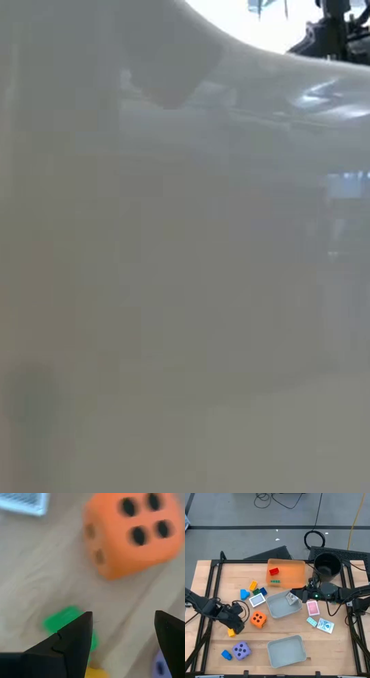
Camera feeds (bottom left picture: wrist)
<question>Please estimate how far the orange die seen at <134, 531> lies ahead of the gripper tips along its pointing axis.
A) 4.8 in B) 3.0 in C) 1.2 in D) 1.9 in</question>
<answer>D</answer>
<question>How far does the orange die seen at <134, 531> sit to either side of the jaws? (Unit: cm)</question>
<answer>1.2 cm to the right</answer>
